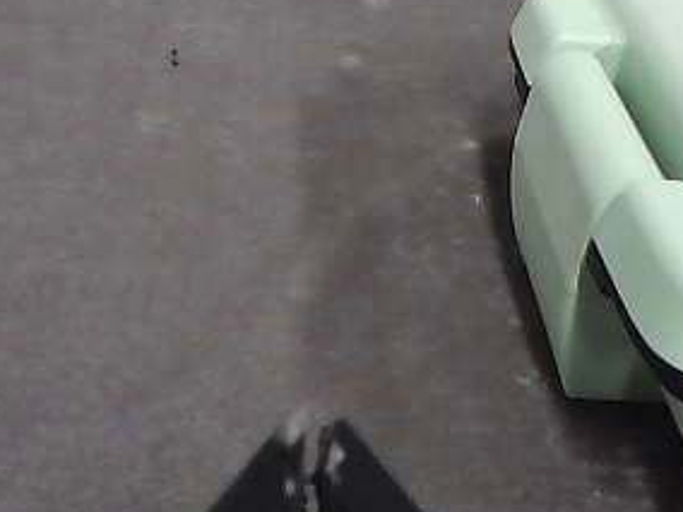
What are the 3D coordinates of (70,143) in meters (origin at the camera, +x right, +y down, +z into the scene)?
(-0.098, -0.041, 0.391)

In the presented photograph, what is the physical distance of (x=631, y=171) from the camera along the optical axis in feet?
0.897

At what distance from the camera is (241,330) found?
320 mm

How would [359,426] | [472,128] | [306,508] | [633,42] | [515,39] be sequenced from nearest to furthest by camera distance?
[306,508] < [359,426] < [633,42] < [515,39] < [472,128]

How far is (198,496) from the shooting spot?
0.881 ft

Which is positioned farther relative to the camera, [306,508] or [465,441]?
[465,441]

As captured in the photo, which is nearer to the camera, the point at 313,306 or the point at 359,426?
the point at 359,426

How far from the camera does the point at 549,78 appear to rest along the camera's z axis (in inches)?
12.72

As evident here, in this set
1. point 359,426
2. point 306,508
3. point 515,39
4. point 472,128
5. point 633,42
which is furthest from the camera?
point 472,128

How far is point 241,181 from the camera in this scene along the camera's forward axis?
38.5 cm

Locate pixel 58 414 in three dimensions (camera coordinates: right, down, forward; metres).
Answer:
(-0.073, 0.041, 0.284)

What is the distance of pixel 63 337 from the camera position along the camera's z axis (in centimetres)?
30.8

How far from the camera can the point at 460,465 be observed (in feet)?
0.944

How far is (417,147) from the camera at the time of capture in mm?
419

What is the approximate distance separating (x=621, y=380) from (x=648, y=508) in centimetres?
3.4

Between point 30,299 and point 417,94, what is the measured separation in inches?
7.91

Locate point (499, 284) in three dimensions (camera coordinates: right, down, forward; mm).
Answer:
(51, 9, 353)

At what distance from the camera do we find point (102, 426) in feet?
0.927

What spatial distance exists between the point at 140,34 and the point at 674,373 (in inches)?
12.15

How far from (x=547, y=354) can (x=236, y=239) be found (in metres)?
0.105

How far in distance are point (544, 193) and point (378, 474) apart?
222 millimetres

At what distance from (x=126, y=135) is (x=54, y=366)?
12.7 cm

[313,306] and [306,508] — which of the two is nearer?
[306,508]
